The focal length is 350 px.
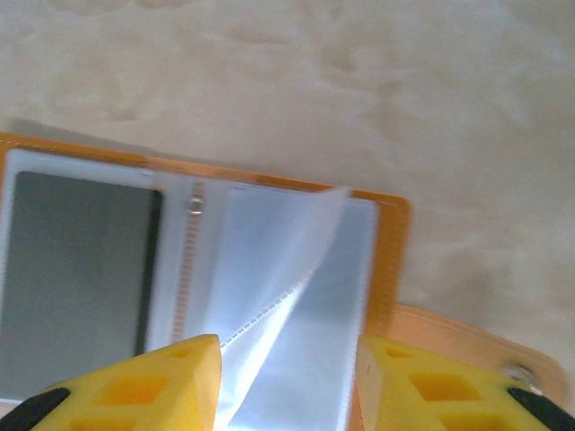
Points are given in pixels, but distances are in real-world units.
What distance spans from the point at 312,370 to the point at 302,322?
1.8 centimetres

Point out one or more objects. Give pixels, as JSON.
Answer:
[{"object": "clear sleeve", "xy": [287, 270]}]

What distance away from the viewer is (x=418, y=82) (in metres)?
0.134

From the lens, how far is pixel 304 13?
0.440ft

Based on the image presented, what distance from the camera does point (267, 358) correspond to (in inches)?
5.08

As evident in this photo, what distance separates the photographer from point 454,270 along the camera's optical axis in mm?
136

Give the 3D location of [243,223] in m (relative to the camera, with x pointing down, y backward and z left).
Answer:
(0.001, -0.127, 0.016)

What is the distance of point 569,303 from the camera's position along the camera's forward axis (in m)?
0.135

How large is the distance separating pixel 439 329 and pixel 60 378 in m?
0.145

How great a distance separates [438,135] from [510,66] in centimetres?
3.7

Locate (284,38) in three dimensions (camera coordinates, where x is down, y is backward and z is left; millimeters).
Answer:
(-69, -135, 1)

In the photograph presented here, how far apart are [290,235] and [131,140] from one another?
0.239 ft

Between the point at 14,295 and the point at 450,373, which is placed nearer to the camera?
the point at 450,373

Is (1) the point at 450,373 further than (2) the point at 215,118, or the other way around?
(2) the point at 215,118

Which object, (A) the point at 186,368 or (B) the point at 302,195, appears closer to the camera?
(A) the point at 186,368

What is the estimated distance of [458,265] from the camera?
0.446 ft

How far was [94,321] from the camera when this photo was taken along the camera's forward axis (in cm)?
13.1

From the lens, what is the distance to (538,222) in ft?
0.442
